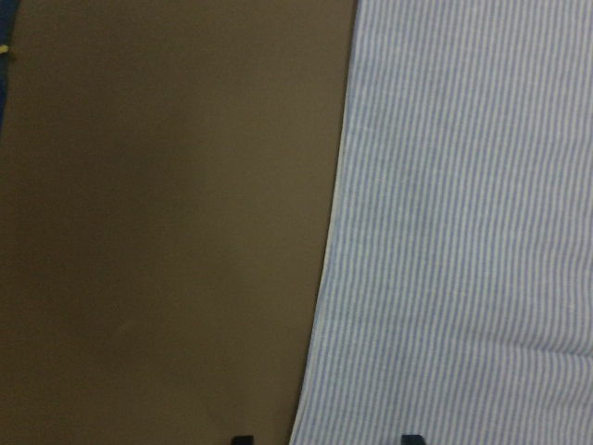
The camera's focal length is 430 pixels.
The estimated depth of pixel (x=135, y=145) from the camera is 16.5 cm.
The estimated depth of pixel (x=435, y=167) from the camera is 15.9 cm.
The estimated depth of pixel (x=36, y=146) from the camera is 16.6 cm.
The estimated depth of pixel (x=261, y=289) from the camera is 16.0 cm.
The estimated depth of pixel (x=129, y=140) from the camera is 16.5 cm.
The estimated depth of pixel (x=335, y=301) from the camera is 15.9 cm.
